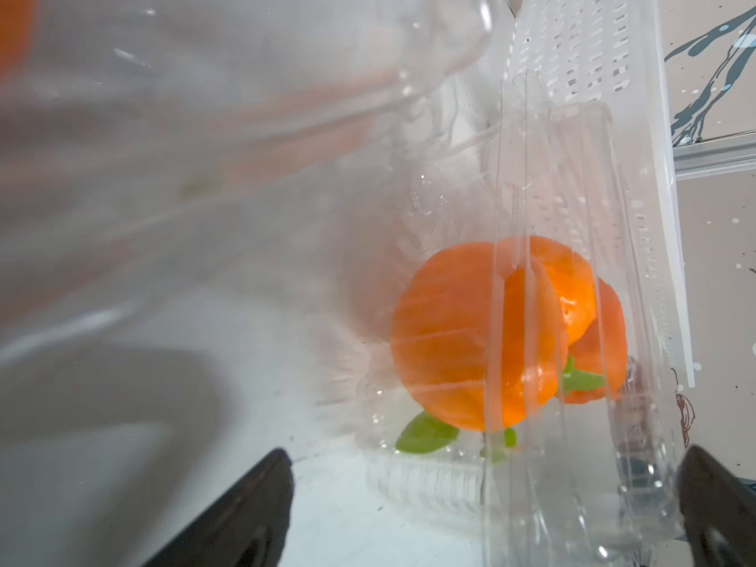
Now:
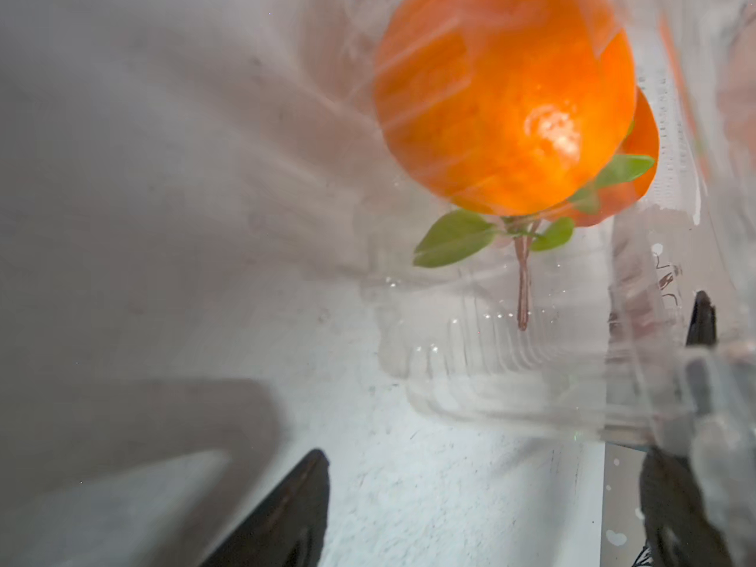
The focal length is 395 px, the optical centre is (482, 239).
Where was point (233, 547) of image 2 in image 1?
on the gripper
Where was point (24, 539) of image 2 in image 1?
out of view
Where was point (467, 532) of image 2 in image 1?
out of view
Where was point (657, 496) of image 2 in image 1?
on the gripper
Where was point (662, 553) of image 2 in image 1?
on the gripper
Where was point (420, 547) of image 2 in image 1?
out of view
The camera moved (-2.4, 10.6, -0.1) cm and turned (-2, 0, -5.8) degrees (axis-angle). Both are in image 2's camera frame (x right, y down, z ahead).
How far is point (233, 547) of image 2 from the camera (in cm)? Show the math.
Match in image 1: it moves with the camera, so can't triangulate
Estimated depth: about 6.5 cm
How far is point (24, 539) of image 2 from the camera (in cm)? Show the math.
Match in image 1: out of view, so can't triangulate
Estimated depth: about 6.1 cm
